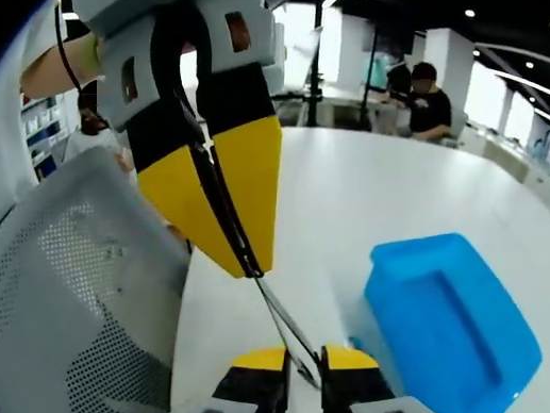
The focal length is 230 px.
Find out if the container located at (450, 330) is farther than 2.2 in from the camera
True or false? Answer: True.
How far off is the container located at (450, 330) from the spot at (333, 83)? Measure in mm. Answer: 4366 mm.
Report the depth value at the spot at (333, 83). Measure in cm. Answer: 366.1 cm.
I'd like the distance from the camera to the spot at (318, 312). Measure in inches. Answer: 7.0 in.
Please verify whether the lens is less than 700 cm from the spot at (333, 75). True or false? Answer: True.
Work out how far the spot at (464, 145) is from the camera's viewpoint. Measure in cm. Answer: 197.6 cm.
